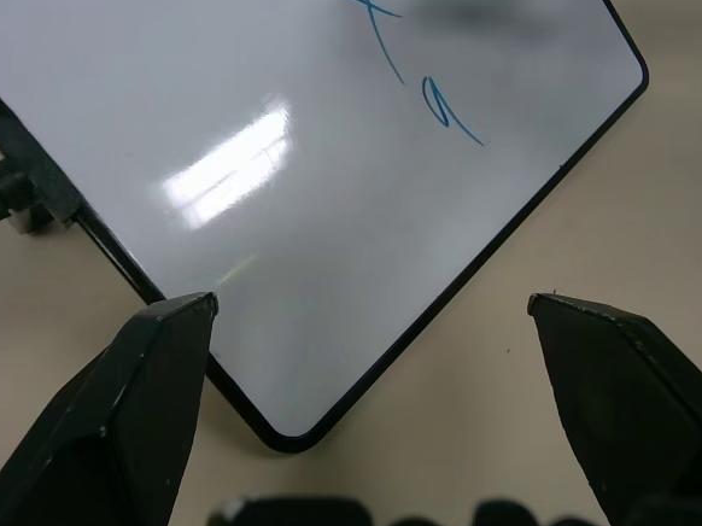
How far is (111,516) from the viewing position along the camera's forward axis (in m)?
0.061

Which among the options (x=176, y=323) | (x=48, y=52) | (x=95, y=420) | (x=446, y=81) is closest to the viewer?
(x=95, y=420)

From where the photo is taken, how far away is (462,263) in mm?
190

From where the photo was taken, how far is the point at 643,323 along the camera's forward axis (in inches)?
2.99

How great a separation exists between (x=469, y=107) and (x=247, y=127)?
0.099 metres

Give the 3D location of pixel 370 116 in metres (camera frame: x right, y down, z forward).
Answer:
(0.007, -0.056, 0.182)

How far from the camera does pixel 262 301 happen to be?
0.498 feet

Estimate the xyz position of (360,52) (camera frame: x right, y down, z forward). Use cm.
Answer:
(0.3, -8.1, 18.3)

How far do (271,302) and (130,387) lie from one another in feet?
0.301

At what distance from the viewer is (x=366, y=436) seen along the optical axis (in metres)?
0.162

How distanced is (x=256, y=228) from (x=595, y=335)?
106mm

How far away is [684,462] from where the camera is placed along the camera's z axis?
62 mm

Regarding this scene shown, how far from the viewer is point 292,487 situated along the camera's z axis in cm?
15.1

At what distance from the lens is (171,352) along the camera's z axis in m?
0.075

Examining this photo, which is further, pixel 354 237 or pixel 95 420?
pixel 354 237

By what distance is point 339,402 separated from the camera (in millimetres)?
158

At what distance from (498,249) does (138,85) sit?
0.496 feet

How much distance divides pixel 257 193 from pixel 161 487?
10.4 cm

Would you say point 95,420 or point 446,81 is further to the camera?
point 446,81

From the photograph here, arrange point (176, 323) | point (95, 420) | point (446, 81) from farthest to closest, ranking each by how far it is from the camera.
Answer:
point (446, 81) → point (176, 323) → point (95, 420)

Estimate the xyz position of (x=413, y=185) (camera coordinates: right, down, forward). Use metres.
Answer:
(0.024, -0.030, 0.186)

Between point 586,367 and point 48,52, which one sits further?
point 48,52

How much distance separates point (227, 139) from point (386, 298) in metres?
0.077
